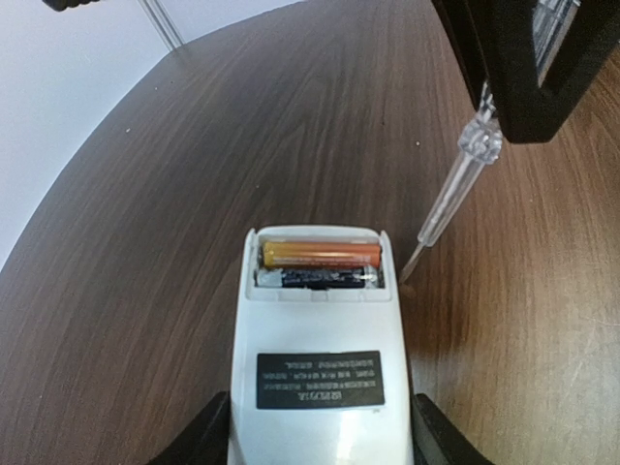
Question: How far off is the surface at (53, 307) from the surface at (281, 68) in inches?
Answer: Looks like 11.6 inches.

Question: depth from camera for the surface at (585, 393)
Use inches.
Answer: Estimated at 3.0 inches.

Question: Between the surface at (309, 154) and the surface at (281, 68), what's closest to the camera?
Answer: The nearer one is the surface at (309, 154).

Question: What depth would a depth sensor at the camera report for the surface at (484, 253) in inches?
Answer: It's about 4.7 inches away.

